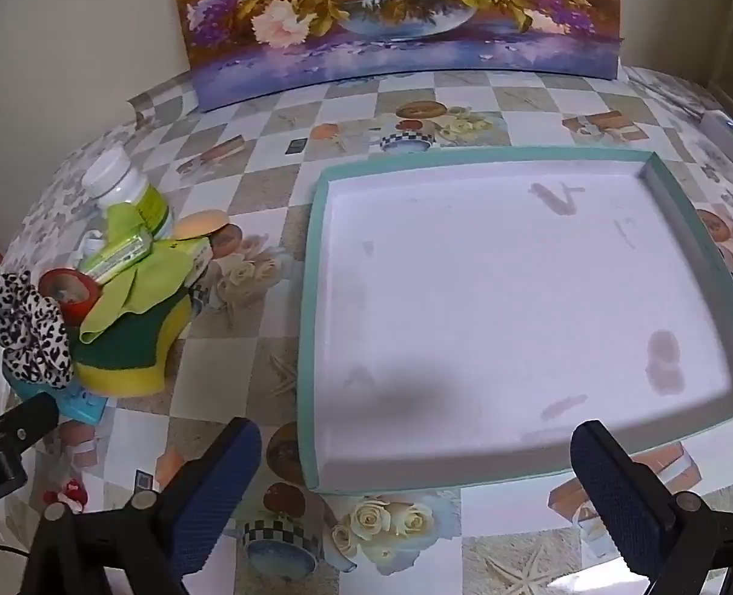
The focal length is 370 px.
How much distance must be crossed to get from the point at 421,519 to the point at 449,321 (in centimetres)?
11.8

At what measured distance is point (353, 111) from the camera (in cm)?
37.5

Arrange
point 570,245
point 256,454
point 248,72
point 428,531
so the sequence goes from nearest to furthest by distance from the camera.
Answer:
point 256,454 → point 428,531 → point 570,245 → point 248,72

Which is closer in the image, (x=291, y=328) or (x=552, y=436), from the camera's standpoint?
(x=552, y=436)

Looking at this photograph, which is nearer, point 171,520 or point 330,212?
point 171,520

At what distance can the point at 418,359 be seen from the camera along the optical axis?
215 mm

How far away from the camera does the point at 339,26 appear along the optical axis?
376 mm

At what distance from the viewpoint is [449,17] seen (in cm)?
35.0

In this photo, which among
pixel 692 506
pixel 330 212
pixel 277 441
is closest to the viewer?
pixel 692 506

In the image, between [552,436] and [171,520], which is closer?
[171,520]

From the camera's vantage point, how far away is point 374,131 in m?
0.347

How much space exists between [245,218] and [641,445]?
1.134 ft

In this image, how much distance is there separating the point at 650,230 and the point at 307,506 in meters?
0.313

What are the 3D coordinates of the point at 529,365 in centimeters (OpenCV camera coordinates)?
(9.4, 4.0, 19.9)

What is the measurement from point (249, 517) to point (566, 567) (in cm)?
18.2

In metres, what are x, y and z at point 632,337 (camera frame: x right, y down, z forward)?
(0.167, 0.024, 0.191)

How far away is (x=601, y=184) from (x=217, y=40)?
0.501 m

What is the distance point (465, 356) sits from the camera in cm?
21.0

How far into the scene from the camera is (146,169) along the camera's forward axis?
42.6 centimetres

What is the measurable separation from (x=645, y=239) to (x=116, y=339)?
0.380 m

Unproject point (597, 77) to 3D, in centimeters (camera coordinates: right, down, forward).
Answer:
(29.1, -29.8, 35.7)

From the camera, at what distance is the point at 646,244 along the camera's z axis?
22.3 centimetres

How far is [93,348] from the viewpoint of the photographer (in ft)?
0.610
